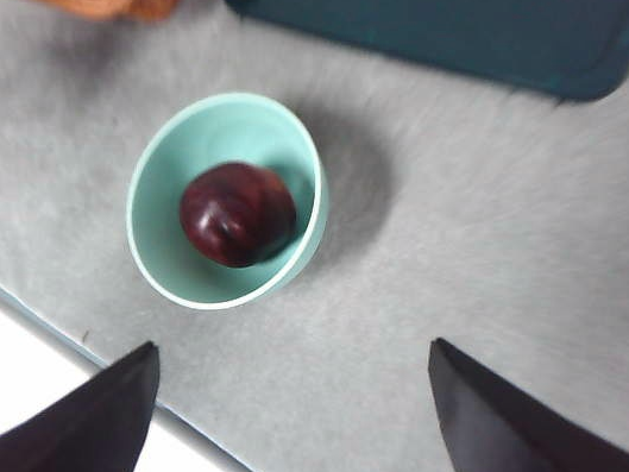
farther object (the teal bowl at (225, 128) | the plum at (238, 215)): teal bowl
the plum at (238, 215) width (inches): 2.4
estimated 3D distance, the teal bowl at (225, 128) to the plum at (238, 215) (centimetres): 7.5
